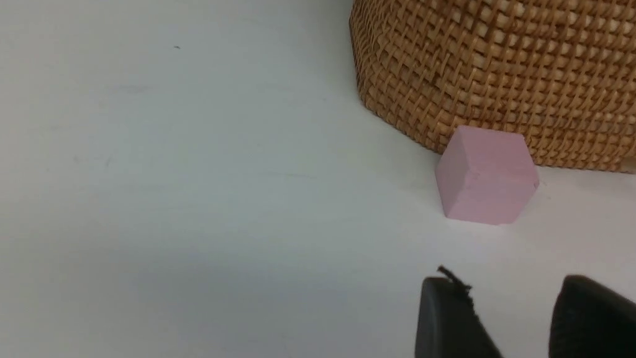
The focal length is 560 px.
### the depth at point 369,218?
about 279 millimeters

### How far from the camera would you say the open wicker basket located at 523,56 is?
about 274 millimeters

### From the camera, how far is point 263,151?
about 295 millimeters

### How far into the scene is point 505,170, counting from the camera?
about 273 millimeters

### How much farther from the camera is point 566,260 than point 195,240?
about 43 millimeters

### Guess how far point 269,60 is from the lens.
about 352 millimeters

### Depth reading at point 540,235?
about 298 millimeters

